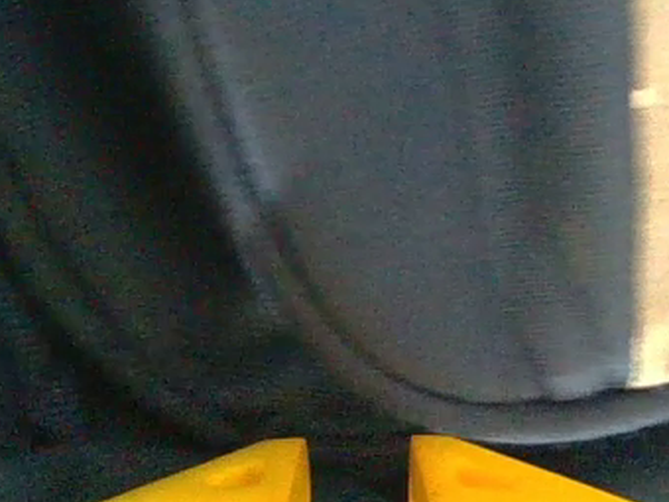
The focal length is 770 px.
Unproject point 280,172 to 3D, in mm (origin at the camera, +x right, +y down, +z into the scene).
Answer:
(-6, -8, 80)

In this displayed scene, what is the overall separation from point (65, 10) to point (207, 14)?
0.02 metres

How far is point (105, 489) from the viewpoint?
0.09m

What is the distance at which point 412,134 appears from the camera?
0.278 feet

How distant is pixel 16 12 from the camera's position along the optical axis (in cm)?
7.6

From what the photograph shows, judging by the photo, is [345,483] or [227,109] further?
[345,483]

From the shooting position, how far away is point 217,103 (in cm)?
7.5

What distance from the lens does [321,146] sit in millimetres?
81

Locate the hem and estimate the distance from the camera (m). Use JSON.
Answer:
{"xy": [492, 410], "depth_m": 0.101}

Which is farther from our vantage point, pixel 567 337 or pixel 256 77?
pixel 567 337

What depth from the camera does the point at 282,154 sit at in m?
0.08

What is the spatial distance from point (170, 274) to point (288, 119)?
0.03 meters

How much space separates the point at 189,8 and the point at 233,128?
12 millimetres

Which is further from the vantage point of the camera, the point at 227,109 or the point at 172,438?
the point at 172,438

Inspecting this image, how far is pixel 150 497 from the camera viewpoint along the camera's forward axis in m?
0.08

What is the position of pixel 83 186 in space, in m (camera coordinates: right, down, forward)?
(-0.027, -0.007, 0.084)

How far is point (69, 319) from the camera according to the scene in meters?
0.09

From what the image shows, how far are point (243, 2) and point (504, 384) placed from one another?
0.06 metres
